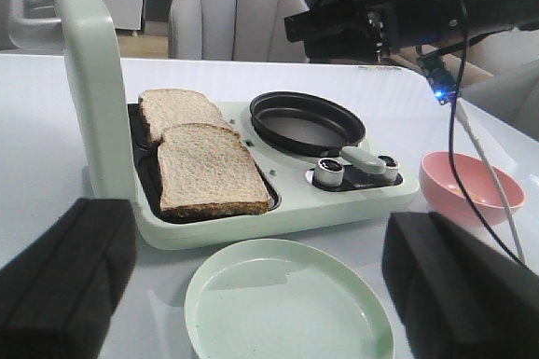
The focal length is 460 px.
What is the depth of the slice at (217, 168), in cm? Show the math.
Actual size: about 10.2 cm
Edge pixels: (160, 172), (255, 167)
Apparent size = sqrt((255 - 160)^2 + (172 - 167)^2) = 95 px
Depth = focal length * actual size / apparent size = 460 * 10.2 / 95 = 49.4 cm
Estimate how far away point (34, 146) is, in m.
0.586
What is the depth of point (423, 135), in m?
0.853
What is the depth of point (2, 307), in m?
0.070
